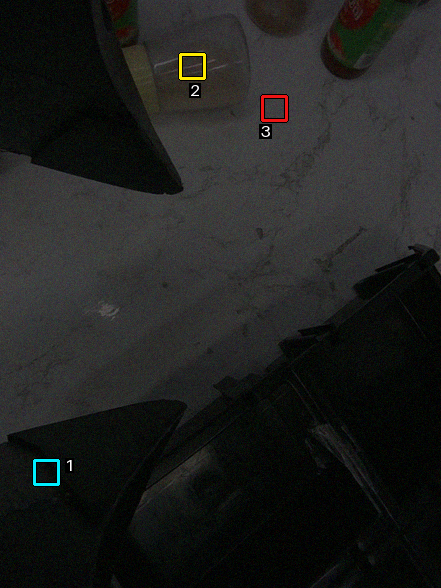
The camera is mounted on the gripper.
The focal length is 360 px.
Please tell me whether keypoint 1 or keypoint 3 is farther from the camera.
keypoint 3

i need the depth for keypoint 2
275 mm

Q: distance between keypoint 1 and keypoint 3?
346 mm

